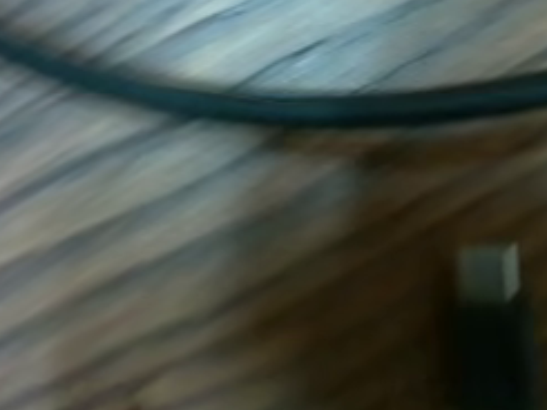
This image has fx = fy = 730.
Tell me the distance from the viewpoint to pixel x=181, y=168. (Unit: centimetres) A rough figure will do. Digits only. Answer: 11
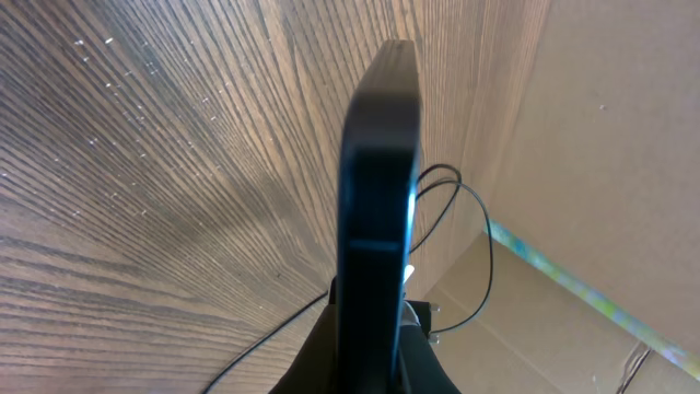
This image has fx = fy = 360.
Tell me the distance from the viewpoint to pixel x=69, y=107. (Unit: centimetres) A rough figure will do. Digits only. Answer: 16
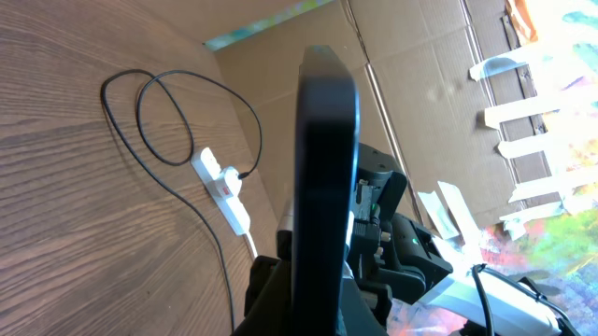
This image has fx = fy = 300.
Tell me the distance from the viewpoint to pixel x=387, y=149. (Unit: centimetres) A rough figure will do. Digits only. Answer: 96
